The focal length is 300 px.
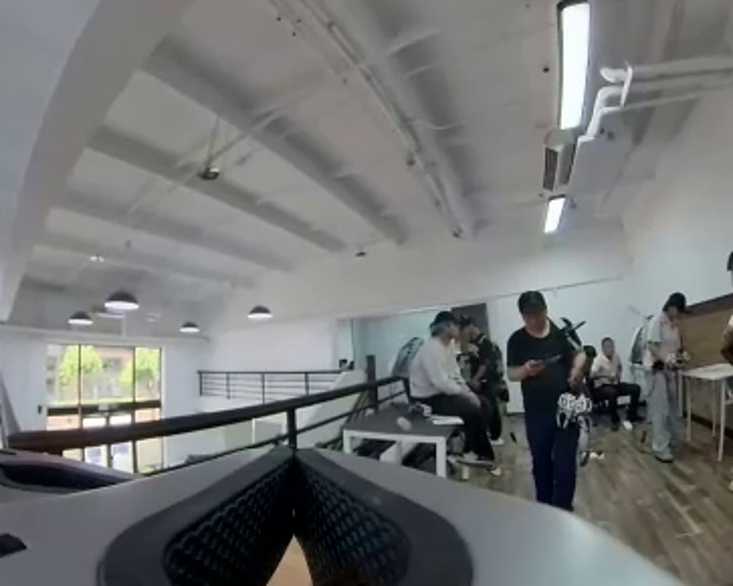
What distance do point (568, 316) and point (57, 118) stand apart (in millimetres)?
6372

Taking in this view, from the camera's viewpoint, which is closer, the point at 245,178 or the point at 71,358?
the point at 245,178

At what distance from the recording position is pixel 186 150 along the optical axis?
2.879 m

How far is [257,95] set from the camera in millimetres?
2405

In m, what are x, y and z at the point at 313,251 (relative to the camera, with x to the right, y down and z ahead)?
(-1.145, -0.927, 6.652)

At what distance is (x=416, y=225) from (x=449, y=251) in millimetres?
832

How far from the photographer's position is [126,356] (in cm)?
516.4

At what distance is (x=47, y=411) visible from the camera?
12.795 feet

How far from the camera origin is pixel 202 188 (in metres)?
3.445

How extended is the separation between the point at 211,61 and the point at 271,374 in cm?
553.0

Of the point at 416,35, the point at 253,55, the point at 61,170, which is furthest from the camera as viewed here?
the point at 253,55

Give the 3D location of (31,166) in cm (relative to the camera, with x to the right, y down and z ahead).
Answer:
(-145.6, -60.5, 79.0)

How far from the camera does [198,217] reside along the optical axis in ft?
14.397

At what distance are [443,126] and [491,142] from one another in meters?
0.882

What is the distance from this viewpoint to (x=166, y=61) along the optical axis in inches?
69.17

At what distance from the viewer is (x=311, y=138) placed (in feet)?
10.205

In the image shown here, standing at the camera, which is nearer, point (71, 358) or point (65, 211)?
point (65, 211)

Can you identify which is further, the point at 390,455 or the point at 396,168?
the point at 396,168

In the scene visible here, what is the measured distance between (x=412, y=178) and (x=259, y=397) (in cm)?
502.9

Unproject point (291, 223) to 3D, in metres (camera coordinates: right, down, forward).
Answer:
(-1.260, -1.218, 5.065)

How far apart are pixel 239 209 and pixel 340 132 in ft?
6.225

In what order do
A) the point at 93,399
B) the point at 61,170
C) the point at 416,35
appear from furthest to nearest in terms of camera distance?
the point at 93,399, the point at 416,35, the point at 61,170

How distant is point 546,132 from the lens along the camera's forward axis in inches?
121.33
